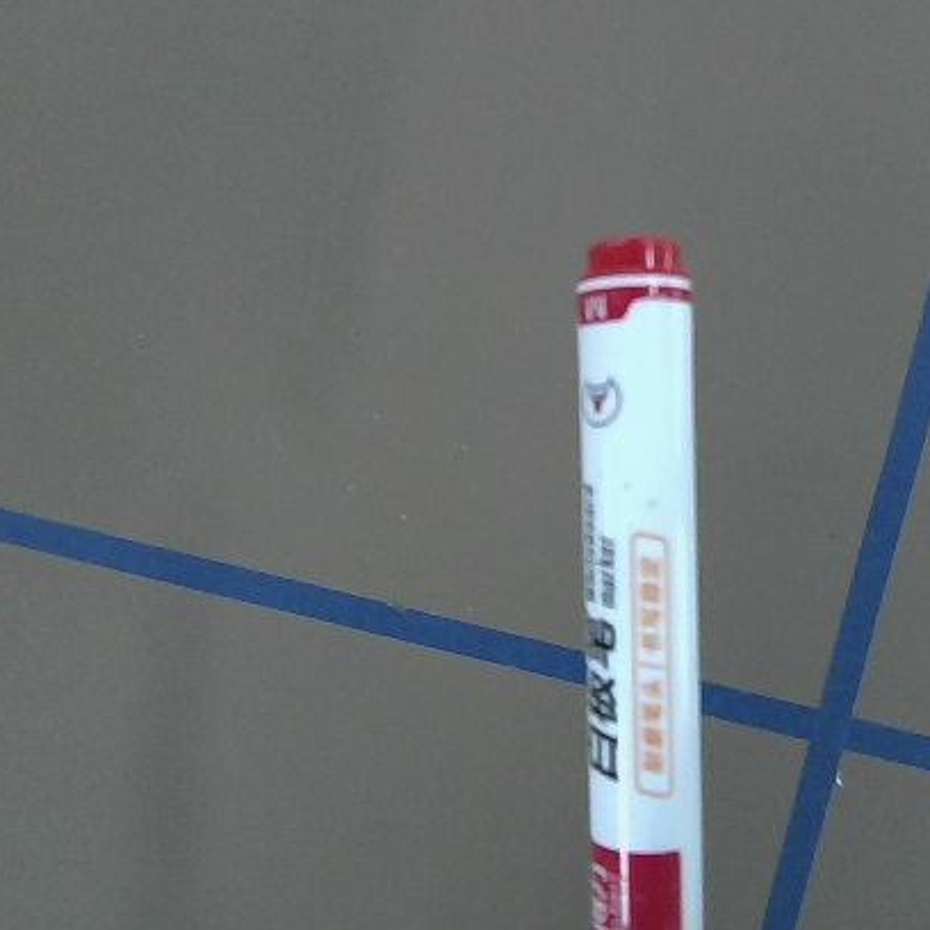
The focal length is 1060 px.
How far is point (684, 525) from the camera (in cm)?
12.3
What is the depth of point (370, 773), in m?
0.324
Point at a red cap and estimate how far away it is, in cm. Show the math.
Location: (623, 254)
Opposite edges: (588, 258), (679, 255)
Span in pixels = √((679 − 588)² + (258 − 255)²) = 91 px
Actual span ≈ 1.1 cm
Depth = focal length × actual span / span in pixels = 1060 × 1.1 / 91 = 12.8 cm
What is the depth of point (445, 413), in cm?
31.6
